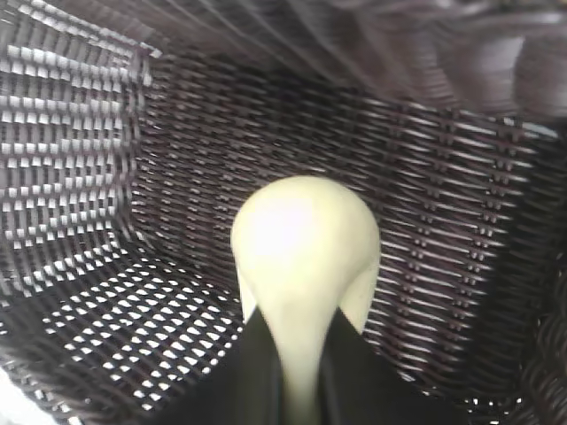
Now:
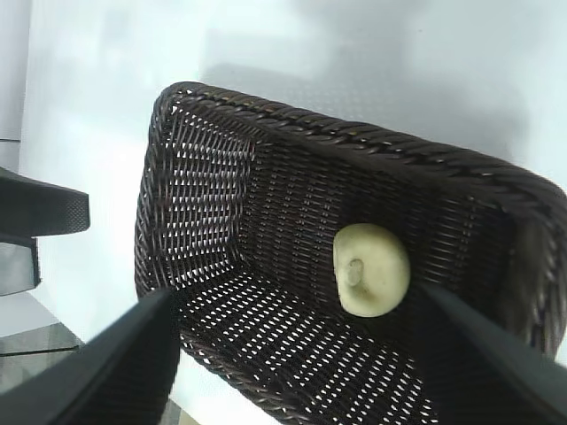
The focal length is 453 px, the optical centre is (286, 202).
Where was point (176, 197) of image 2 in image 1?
[9, 144]
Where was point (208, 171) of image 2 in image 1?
[66, 99]
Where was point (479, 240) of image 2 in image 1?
[521, 193]
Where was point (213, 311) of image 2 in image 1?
[90, 327]
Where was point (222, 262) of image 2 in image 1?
[107, 246]
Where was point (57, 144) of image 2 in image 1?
out of view
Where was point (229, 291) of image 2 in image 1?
[118, 292]
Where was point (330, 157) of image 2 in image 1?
[271, 71]
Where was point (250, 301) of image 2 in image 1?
[151, 305]
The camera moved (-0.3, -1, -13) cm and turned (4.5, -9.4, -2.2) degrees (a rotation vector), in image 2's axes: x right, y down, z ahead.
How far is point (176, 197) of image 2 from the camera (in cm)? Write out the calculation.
Same point in image 1: (9, 144)
Lens distortion: small
With the camera's turn undone = (9, 144) rotated by (-4.5, 9.4, 2.2) degrees = (106, 175)
Parallax in x = 106 - 176 = -70 px
Pixels from centre = 106 - 286 = -180 px
Depth = (focal length * move right - pixels from centre * move ahead) / parallax = (453 * (-0.3) - (-180) * (-13)) / (-70) = (-135.9 - 2340) / (-70) = -2475.9 / (-70) = 35.4 cm
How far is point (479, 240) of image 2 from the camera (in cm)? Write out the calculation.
Same point in image 1: (521, 193)
Lens distortion: small
With the camera's turn undone = (521, 193) rotated by (-4.5, 9.4, 2.2) degrees = (625, 241)
Parallax in x = 625 - 479 = 146 px
Pixels from centre = 625 - 286 = 339 px
Depth = (focal length * move right - pixels from centre * move ahead) / parallax = (453 * (-0.3) - 339 * (-13)) / 146 = (-135.9 - (-4407)) / 146 = 4271.1 / 146 = 29.3 cm
